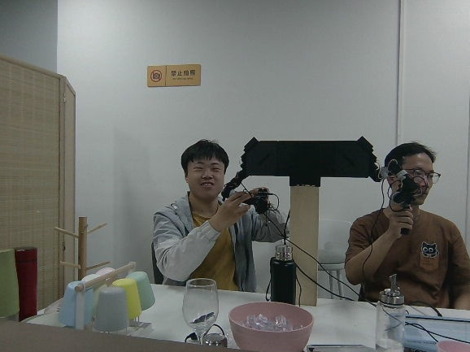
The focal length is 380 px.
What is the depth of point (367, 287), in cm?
161.4
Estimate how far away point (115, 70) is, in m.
2.786
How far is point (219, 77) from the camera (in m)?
2.643
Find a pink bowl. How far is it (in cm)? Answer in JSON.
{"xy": [286, 343], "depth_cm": 78.4}
